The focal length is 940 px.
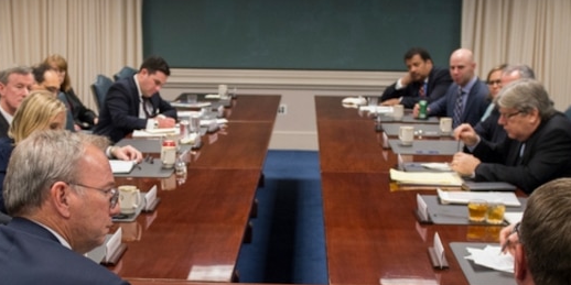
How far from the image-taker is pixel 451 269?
278 centimetres

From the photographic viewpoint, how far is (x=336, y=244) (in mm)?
3089

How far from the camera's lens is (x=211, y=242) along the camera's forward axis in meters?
3.09

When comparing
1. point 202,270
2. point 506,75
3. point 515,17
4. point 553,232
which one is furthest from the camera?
point 515,17

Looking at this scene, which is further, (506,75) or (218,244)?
(506,75)

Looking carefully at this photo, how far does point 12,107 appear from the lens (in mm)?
4648

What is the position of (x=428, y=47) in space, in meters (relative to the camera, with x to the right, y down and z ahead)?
(1.45, -0.96, 9.62)

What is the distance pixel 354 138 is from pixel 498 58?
4.03 m

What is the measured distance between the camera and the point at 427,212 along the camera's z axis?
3.40m

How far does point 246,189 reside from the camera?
4.04 metres

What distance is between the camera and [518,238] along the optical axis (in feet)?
5.48

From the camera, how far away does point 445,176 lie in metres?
4.16

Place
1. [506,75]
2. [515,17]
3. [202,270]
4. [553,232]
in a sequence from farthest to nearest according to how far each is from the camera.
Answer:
[515,17]
[506,75]
[202,270]
[553,232]

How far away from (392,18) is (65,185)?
799 centimetres

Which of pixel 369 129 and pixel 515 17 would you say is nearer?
pixel 369 129

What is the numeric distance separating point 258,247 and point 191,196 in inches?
76.0

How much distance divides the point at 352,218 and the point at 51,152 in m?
1.74

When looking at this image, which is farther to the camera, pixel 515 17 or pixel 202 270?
pixel 515 17

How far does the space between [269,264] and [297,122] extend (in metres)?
4.54

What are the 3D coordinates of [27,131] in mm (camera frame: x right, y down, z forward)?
(-1011, -41, 3733)

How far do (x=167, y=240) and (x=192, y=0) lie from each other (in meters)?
6.89

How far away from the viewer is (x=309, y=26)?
970cm

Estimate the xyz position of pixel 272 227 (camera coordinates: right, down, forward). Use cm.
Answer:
(-8, 57, 628)
